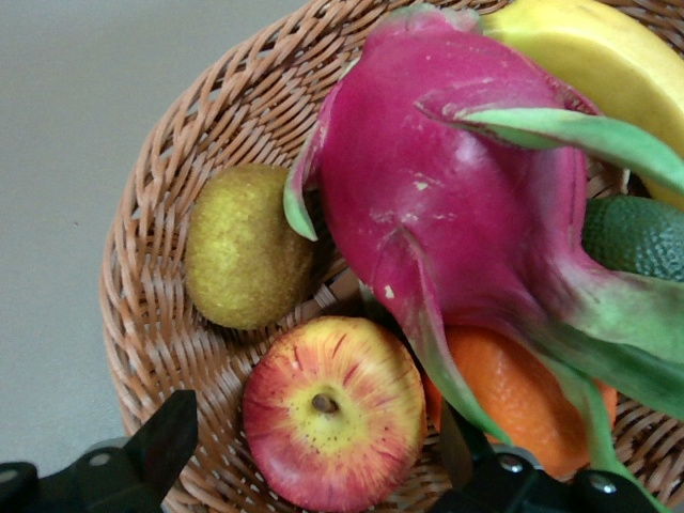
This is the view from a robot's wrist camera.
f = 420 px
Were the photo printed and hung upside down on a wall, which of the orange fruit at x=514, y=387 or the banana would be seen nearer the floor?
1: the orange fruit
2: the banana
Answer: 2
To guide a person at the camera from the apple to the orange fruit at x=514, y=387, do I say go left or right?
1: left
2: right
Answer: 2
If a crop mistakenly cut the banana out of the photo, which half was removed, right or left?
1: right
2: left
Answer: 1
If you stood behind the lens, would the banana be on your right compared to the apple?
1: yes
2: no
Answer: 1
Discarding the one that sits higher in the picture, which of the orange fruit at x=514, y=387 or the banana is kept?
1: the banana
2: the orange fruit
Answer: 2
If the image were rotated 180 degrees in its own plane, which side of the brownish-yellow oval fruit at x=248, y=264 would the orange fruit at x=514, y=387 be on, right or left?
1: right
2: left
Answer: 2
